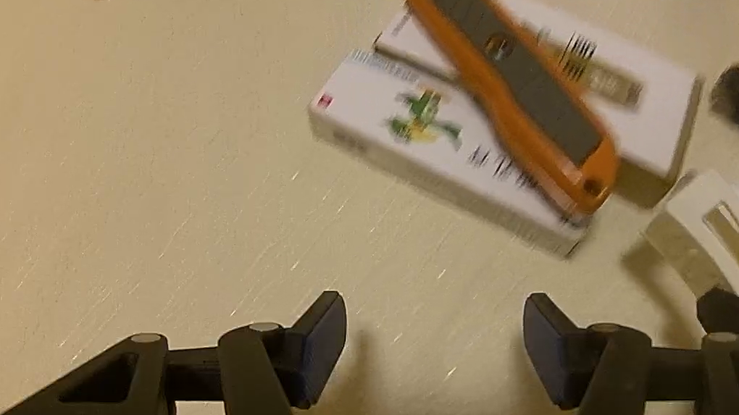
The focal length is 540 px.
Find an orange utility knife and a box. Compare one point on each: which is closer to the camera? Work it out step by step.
Orange utility knife: at (543, 122), depth ≈ 19.8 cm
Box: at (414, 125), depth ≈ 22.5 cm
Depths: 19.8 < 22.5
Closer to the camera: orange utility knife
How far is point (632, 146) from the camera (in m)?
0.21
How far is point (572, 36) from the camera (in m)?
0.24
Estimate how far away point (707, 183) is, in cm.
18.0
